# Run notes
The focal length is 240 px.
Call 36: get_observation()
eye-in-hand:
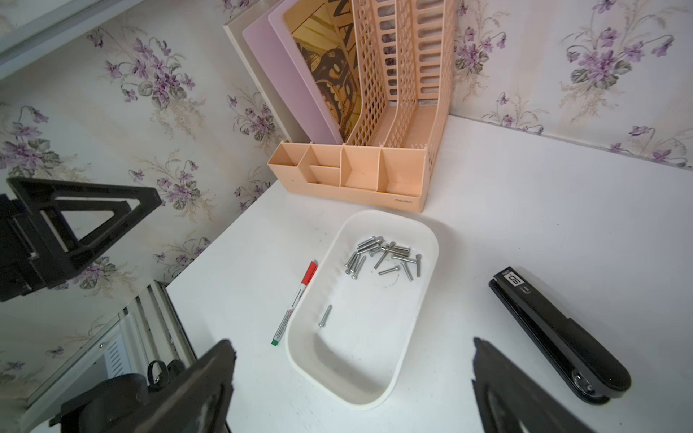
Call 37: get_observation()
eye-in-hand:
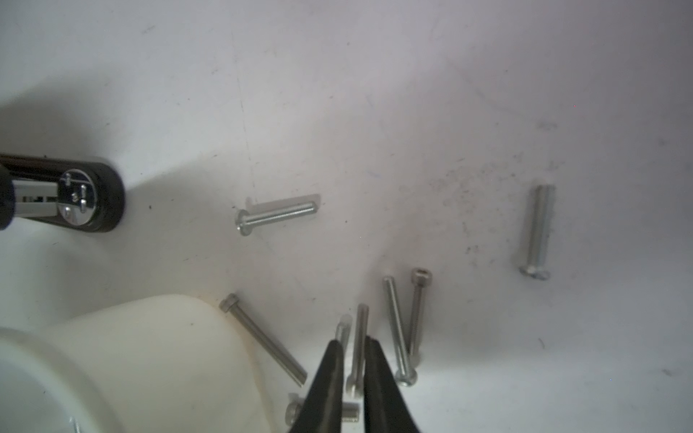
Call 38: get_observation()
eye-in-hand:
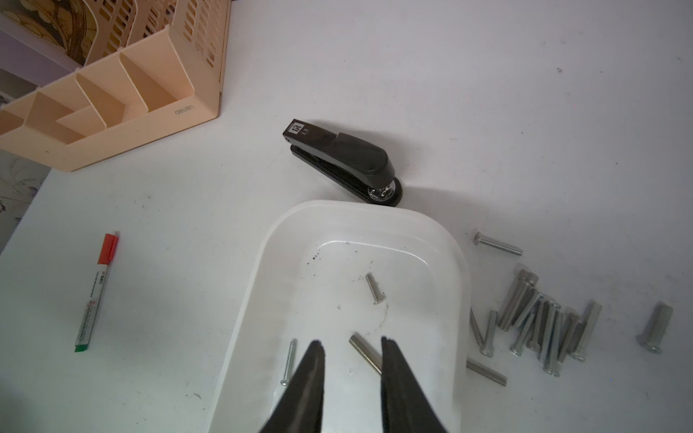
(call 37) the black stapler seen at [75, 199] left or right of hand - left
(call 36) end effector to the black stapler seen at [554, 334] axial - 5 inches
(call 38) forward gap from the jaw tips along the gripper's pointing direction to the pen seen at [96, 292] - 7 inches
